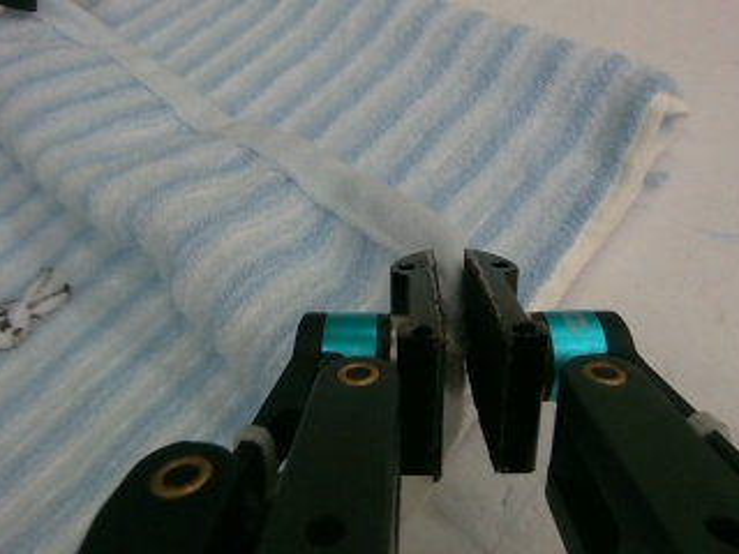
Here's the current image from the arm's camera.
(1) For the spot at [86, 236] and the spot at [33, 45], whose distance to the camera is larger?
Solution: The spot at [33, 45].
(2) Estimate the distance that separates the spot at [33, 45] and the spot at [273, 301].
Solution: About 17.1 cm.
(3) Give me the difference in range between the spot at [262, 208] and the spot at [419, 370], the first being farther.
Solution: About 7.6 cm.
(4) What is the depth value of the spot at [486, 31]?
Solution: About 20.7 cm.
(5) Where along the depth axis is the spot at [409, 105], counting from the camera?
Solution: About 19.0 cm.
